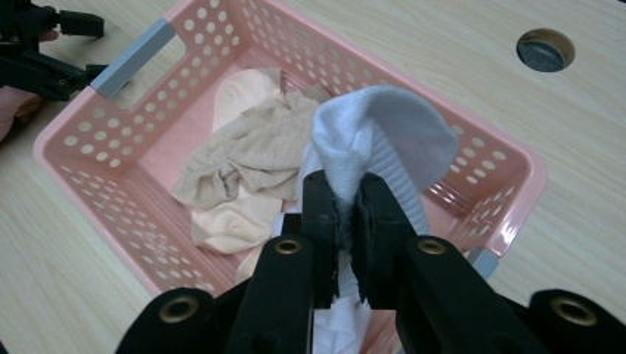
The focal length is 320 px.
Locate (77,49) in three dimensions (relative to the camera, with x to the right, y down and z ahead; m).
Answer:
(-0.281, -0.153, 0.381)

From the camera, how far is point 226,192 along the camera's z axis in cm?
27.8

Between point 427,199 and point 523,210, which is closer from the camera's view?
point 523,210

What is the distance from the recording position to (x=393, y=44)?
12.65 inches

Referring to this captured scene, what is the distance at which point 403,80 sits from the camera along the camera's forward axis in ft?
0.706

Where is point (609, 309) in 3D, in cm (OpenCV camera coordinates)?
(21.3, 9.5, 23.0)

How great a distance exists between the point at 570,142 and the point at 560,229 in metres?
0.077

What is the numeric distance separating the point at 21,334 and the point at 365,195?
355 mm

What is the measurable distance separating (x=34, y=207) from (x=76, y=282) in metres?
0.096

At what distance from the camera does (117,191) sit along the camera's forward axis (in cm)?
28.2

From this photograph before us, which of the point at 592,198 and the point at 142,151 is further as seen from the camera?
the point at 142,151

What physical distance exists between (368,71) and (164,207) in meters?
0.215

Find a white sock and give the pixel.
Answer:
(369,148)

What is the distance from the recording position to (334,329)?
8.31 inches

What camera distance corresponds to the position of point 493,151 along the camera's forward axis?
0.671 ft

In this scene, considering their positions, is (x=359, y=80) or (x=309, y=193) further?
(x=359, y=80)

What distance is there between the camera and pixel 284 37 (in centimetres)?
27.9

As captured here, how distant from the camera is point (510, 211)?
0.180 meters

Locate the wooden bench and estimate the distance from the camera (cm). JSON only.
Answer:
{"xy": [414, 36], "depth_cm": 32.1}

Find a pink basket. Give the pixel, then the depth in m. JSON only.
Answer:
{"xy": [104, 177], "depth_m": 0.283}
